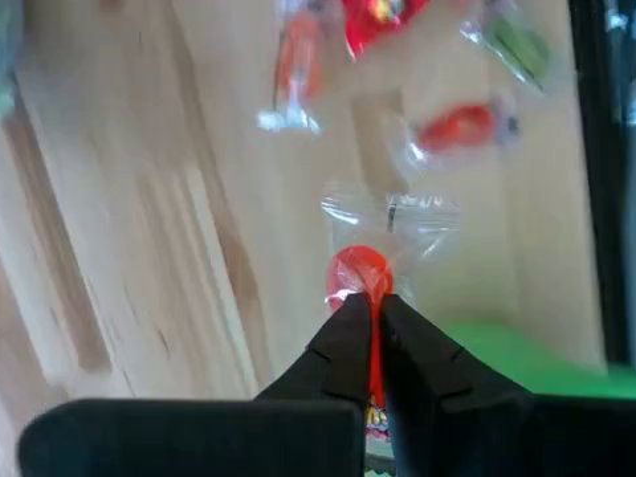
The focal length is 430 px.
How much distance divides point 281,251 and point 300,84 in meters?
0.098

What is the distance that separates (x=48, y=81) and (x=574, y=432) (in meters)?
0.294

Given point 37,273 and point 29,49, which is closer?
point 29,49

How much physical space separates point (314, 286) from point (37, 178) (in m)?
0.176

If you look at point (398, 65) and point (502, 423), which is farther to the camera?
point (398, 65)

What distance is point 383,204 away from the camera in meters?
0.259

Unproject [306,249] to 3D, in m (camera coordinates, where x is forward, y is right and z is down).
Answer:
(0.264, -0.007, 0.007)

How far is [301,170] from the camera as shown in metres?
0.255

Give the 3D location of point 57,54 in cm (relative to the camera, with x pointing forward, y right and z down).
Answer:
(24.4, -14.5, -10.3)

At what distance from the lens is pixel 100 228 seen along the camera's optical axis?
26.2 centimetres

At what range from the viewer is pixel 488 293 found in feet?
0.884

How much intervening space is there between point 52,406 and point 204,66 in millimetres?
236

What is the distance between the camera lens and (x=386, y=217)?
0.260 metres

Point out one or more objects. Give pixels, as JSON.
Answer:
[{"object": "red sweet", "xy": [359, 273]}]

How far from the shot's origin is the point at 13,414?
28.4cm

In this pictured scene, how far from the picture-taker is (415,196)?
10.16 inches

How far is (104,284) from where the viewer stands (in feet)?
0.880
